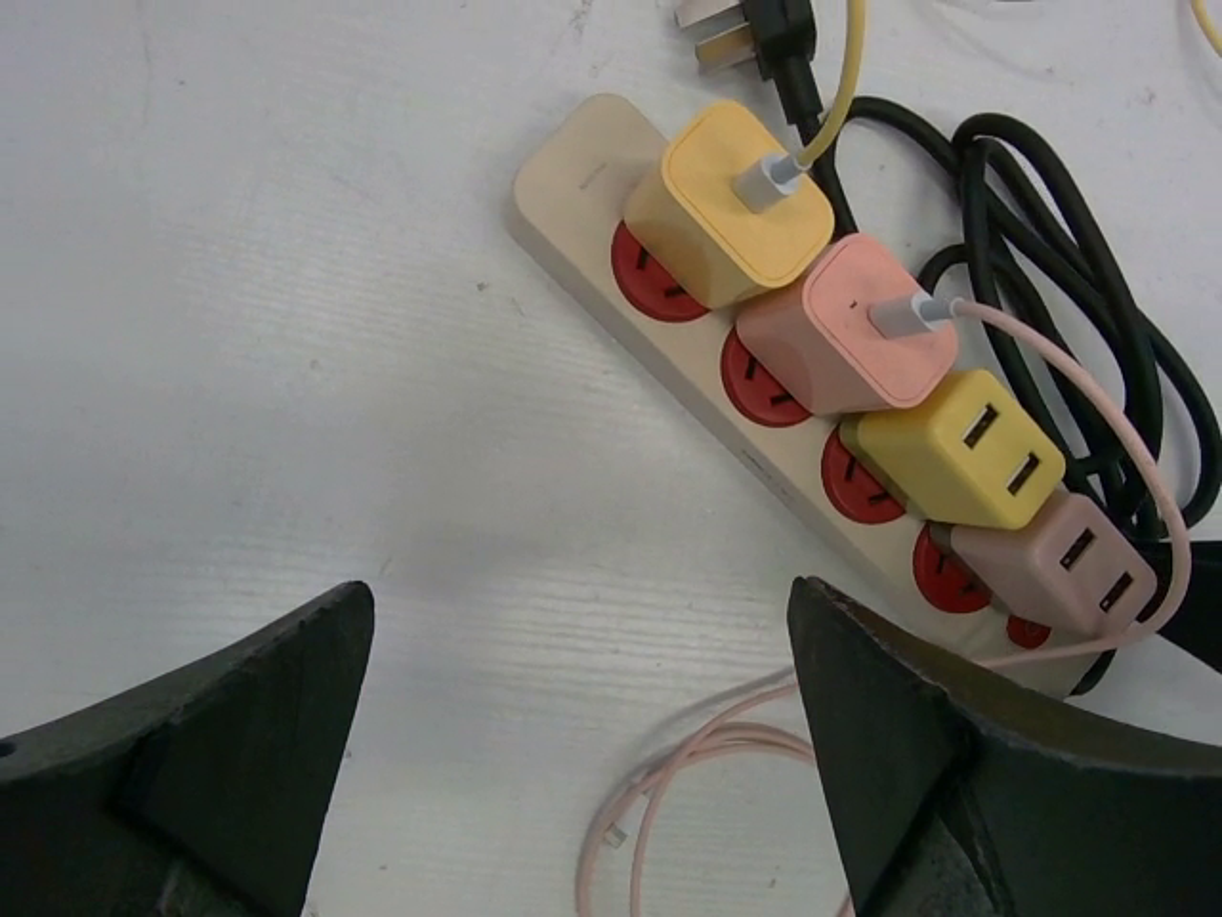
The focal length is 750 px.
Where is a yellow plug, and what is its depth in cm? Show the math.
Pixel: (728, 253)
Edges: (666, 149), (795, 278)
Span in the image = √((795 - 666)² + (278 - 149)²) = 182 px
Actual span ≈ 4.2 cm
Distance from the camera = focal length · actual span / span in the image = 750 · 4.2 / 182 = 17.3 cm
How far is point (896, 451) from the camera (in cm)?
20.1
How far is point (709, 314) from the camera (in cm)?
21.7
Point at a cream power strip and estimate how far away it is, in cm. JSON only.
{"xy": [569, 191], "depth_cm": 20.9}
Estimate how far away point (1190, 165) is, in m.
0.279
